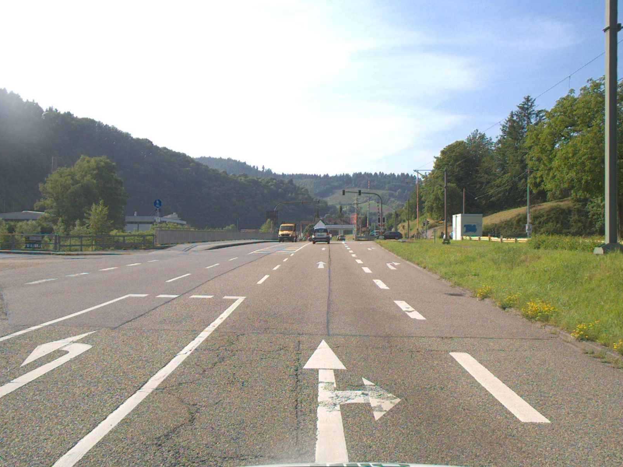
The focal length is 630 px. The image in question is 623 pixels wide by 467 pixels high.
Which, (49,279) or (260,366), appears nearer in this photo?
(260,366)

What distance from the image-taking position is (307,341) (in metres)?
8.30

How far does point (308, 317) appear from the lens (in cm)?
1046

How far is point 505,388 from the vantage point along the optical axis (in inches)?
235

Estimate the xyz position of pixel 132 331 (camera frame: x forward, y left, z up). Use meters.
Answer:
(8.65, 2.45, -1.27)

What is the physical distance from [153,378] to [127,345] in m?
1.71

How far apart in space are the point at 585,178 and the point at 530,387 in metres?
41.1

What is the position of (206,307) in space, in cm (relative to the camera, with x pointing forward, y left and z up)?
(1131, 188, -127)

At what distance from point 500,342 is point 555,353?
2.70 ft

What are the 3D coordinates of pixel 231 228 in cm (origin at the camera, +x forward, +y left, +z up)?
(7246, 921, 52)

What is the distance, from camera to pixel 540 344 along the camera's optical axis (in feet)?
27.5

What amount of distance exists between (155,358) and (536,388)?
400cm

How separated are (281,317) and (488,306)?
14.8ft

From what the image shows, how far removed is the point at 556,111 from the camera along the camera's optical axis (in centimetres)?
4993

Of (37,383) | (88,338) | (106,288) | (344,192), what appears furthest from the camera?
(344,192)

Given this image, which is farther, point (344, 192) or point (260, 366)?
point (344, 192)

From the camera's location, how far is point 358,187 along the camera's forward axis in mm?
78891

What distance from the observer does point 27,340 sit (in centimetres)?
773

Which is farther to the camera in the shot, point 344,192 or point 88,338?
point 344,192

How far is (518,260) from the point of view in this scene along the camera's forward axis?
19446mm

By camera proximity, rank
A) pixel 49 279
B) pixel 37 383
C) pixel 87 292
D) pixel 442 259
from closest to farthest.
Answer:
pixel 37 383, pixel 87 292, pixel 49 279, pixel 442 259

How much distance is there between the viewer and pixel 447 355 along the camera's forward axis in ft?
24.7

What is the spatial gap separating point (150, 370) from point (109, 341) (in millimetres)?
1740
